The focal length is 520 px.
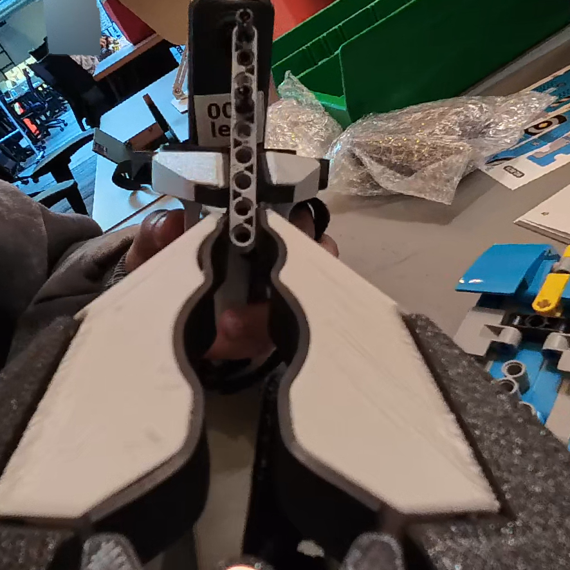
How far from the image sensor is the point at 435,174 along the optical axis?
35.8 cm

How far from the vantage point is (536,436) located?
0.08 metres

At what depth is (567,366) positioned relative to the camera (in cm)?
18.0

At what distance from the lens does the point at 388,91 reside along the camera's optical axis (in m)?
0.47

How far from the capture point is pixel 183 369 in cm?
8.3

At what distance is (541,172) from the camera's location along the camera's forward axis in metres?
0.35

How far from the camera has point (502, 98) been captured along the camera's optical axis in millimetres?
393

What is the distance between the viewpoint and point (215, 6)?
25.7cm

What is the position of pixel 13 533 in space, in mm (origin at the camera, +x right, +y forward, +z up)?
(-32, 60, -29)

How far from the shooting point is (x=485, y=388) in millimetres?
83
